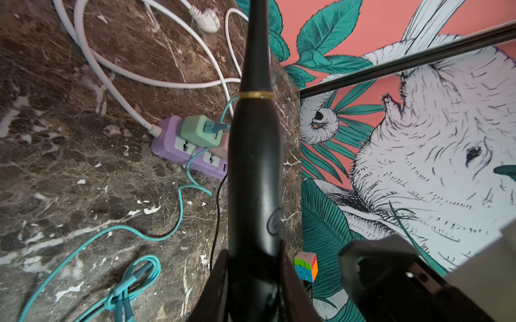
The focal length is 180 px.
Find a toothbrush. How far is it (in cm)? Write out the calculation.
Position in the image: (255, 173)
Opposite edges: (228, 160), (282, 161)
Size in pixels = √((282 − 228)² + (161 − 160)²) = 54 px
Real size ≈ 2.1 cm
Distance = focal length × real size ÷ size in pixels = 180 × 2.1 ÷ 54 = 7.0 cm
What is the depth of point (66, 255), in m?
0.169
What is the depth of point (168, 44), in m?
0.277
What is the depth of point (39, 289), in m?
0.147
